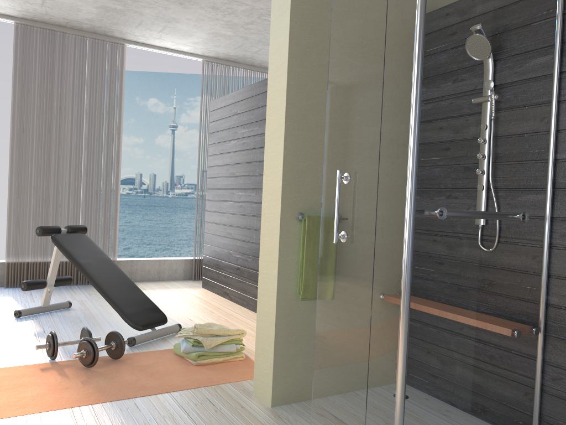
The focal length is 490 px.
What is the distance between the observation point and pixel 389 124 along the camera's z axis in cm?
181

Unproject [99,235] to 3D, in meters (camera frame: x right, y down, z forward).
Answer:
(-2.06, 0.26, 5.51)

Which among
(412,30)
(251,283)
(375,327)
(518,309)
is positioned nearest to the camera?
(412,30)

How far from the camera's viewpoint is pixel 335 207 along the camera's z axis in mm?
1990

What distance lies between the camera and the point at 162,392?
256cm

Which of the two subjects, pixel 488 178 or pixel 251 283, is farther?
pixel 251 283

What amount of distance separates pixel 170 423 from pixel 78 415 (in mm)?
432

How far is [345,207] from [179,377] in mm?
1491

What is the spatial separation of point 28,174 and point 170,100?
30909 mm

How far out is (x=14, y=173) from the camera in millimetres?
5059

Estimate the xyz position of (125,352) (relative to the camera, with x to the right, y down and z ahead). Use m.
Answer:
(-1.03, 0.91, 3.19)

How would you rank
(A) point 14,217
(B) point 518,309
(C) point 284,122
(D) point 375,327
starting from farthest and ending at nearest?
(A) point 14,217, (C) point 284,122, (B) point 518,309, (D) point 375,327

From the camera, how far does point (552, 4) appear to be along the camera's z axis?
2071mm

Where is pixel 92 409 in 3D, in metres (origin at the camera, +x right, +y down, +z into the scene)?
(-0.90, 0.93, 2.32)

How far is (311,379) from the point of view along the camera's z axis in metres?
2.56

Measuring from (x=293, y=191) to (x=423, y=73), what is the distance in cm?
94

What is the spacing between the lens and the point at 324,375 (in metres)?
2.11

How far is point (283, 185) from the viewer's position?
242 cm

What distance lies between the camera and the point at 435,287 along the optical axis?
5.85ft

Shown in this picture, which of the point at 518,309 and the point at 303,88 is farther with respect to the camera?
the point at 303,88

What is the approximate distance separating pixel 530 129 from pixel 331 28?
3.09ft

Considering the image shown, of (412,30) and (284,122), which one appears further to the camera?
(284,122)

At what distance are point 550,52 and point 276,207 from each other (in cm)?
139
